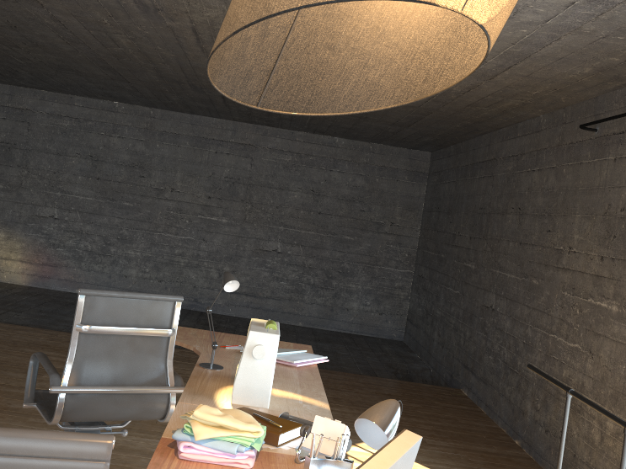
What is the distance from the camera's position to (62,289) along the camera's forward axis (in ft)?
32.5

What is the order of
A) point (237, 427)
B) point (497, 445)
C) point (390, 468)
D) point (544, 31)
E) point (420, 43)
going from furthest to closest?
1. point (497, 445)
2. point (544, 31)
3. point (237, 427)
4. point (420, 43)
5. point (390, 468)

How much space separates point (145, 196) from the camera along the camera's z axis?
9.94 metres

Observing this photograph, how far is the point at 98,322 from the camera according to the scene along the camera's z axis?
301cm

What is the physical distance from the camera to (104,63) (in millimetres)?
6749

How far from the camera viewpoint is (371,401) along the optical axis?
244 inches

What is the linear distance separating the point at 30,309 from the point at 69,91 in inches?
114

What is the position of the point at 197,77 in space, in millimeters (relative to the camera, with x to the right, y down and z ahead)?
(-1064, -1443, 6762)

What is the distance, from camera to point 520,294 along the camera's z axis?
5.95 m

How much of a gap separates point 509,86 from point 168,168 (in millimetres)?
5882

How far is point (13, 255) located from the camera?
32.4 feet

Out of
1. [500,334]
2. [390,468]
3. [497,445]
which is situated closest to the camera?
[390,468]

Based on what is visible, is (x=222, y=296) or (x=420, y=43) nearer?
(x=420, y=43)

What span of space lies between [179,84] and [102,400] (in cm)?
489

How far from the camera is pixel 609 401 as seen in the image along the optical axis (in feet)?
14.1

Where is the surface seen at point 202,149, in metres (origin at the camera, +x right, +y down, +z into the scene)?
(-1.49, -1.15, 9.96)

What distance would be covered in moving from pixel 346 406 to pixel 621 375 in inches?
91.0

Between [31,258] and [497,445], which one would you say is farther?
[31,258]

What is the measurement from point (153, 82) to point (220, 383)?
516 cm

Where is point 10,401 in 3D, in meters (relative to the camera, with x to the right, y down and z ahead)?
(-1.88, 1.03, 4.71)

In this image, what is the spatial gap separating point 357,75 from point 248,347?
1.59 meters

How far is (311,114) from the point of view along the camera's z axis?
128 cm
